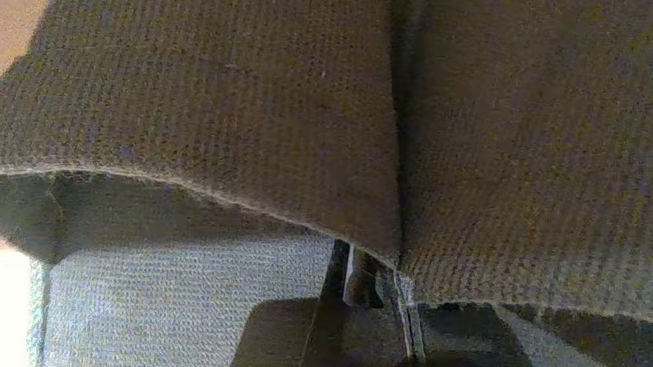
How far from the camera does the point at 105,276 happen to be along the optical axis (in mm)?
119

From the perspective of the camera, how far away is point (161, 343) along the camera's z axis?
0.12 m

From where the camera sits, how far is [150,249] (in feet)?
0.39

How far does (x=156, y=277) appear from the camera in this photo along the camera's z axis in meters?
0.12

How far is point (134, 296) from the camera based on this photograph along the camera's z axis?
0.12 meters

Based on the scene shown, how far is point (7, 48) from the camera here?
14.3cm

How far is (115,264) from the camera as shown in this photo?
0.391ft

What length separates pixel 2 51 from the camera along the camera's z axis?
0.14 metres
